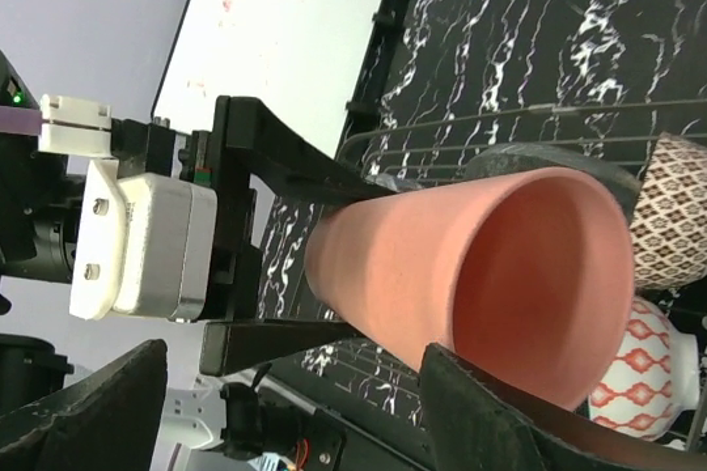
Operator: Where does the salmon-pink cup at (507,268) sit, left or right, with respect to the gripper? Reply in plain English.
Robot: The salmon-pink cup lies to the gripper's right.
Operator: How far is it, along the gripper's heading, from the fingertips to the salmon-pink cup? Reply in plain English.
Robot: Along the gripper's pointing direction, the salmon-pink cup lies ahead of the fingertips by 61 mm.
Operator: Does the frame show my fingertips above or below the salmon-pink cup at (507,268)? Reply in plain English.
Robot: In the frame, the fingertips are below the salmon-pink cup at (507,268).
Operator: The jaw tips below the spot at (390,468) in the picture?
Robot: No.
